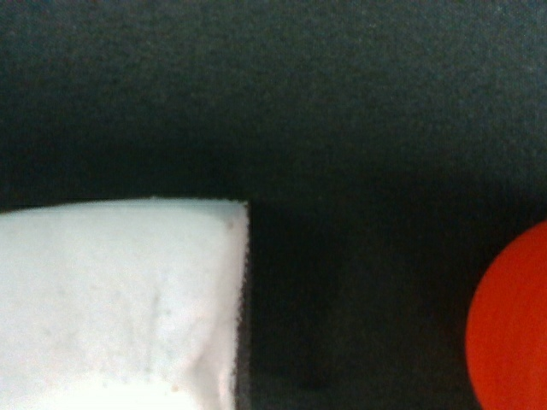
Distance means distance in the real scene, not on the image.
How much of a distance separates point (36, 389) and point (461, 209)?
9.4 centimetres

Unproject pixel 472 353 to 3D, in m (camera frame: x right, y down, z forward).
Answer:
(0.041, 0.031, 0.109)

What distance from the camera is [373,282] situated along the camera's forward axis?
0.118 m

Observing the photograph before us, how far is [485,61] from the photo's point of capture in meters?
0.118

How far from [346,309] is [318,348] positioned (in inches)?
0.43

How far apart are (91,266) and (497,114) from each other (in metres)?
0.092

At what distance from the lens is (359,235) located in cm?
11.8

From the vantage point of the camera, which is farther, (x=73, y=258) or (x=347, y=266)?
(x=347, y=266)

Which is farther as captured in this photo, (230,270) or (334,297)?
(334,297)

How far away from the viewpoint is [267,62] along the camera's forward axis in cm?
11.9

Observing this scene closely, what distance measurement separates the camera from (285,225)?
0.119 metres

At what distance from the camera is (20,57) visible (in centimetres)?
12.0

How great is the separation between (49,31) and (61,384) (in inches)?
3.05

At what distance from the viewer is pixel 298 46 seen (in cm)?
11.9

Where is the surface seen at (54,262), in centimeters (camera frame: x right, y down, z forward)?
(-3.8, 1.0, 9.1)

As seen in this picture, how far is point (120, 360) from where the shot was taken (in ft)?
0.304

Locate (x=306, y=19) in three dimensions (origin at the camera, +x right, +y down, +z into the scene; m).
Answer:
(0.007, -0.042, 0.118)

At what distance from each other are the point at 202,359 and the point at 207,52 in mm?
67

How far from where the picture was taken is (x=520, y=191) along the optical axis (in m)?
0.118

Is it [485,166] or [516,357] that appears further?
[485,166]

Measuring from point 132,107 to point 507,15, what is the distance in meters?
0.087
